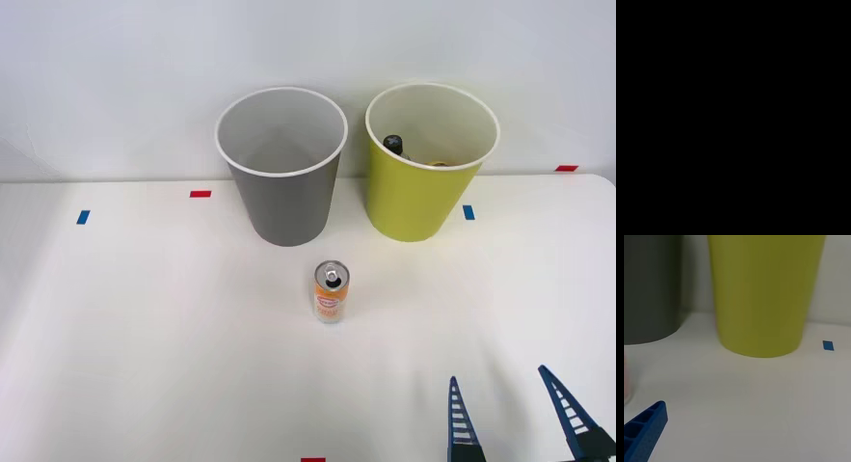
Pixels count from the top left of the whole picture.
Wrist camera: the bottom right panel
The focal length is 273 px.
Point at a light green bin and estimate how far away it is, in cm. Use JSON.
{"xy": [765, 282], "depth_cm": 39.5}
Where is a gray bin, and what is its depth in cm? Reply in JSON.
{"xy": [641, 272], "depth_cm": 41.7}
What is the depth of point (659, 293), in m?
0.454
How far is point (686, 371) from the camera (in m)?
0.405
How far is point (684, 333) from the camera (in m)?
0.516
